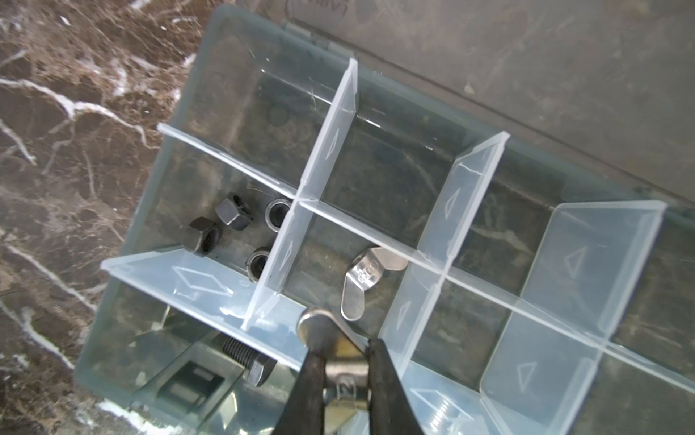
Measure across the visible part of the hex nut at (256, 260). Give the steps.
Actual size ≈ 2.0 cm
Edges: (249, 278), (262, 247)
Apparent size = sqrt((262 - 249)^2 + (278 - 247)^2) = 34 px
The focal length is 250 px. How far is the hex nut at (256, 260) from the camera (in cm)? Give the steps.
Distance from the camera = focal length * actual size / apparent size = 250 * 2.0 / 34 = 14.7 cm
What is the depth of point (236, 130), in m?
0.170
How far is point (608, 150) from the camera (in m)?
0.158
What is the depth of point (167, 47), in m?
0.172
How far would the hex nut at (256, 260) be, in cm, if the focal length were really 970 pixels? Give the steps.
Distance from the camera = focal length * actual size / apparent size = 970 * 2.0 / 34 = 57.1 cm
